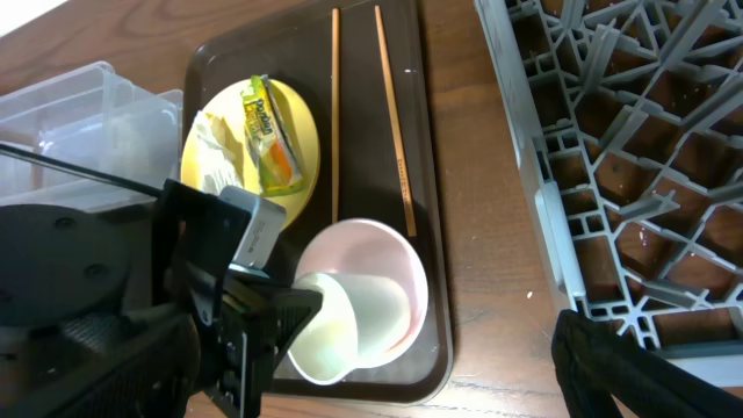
Should the yellow plate located at [223, 106] go left or right if it is to be horizontally centred in this photo?
right

To place the cup located at [360, 324] at the yellow plate located at [223, 106], which direction across the image would it travel, left or right?
left

Compared with the cup located at [360, 324], is the yellow plate located at [223, 106] down or up in the picture?
up

Destination is the cup located at [360, 324]. Moving the yellow plate located at [223, 106] there: closer to the camera or farther from the camera?
closer

